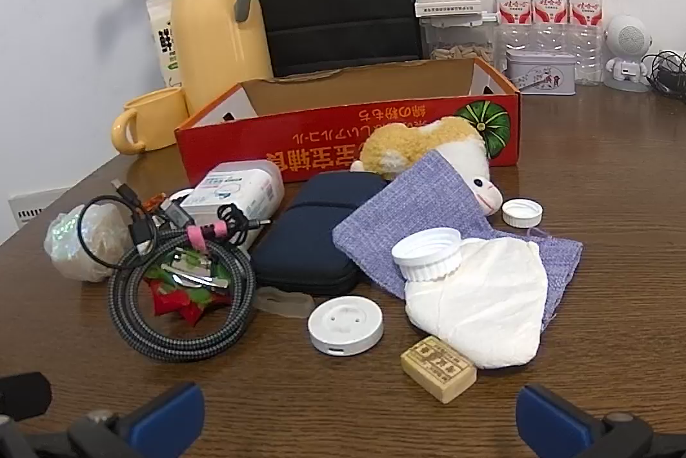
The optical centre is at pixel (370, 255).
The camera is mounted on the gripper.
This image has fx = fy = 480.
Give three numbers, x, y, z, in mm: the position of the white round puck relative to the camera, with axes x right, y down, z forward.
-9, 28, 259

Identify the white cloth pouch and give its position relative to the camera as x, y, z in mm, using the axes x right, y down, z forward.
61, 20, 239

